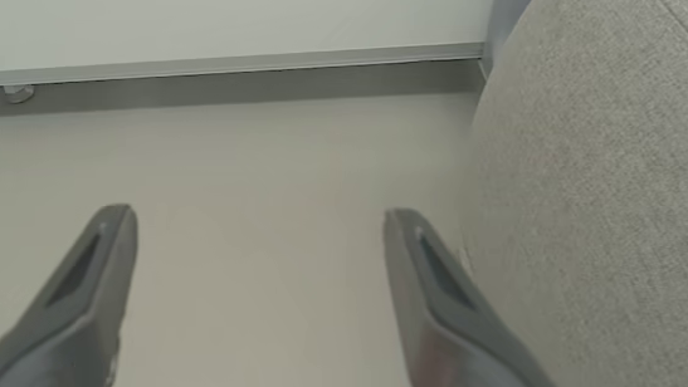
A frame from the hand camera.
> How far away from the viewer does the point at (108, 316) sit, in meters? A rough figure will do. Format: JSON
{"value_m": 0.09}
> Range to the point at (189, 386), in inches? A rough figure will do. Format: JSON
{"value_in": 19}
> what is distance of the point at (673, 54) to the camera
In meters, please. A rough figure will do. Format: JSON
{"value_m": 0.26}
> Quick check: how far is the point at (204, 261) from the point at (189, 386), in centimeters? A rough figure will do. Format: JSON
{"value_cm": 12}
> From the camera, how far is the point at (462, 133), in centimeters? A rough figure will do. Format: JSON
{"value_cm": 68}
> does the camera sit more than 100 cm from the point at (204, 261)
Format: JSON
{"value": false}
